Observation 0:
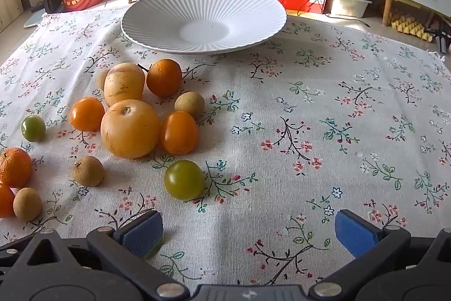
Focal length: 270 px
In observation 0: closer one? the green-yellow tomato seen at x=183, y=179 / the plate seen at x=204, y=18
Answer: The green-yellow tomato.
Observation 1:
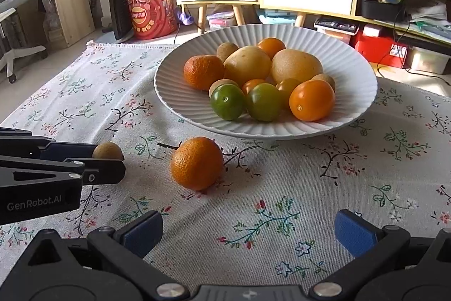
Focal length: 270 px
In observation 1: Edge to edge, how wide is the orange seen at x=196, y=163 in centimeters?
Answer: 3.7 cm.
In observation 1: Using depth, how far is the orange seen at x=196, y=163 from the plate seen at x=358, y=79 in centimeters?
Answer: 16.9 cm.
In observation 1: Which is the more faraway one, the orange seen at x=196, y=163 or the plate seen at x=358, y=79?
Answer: The plate.
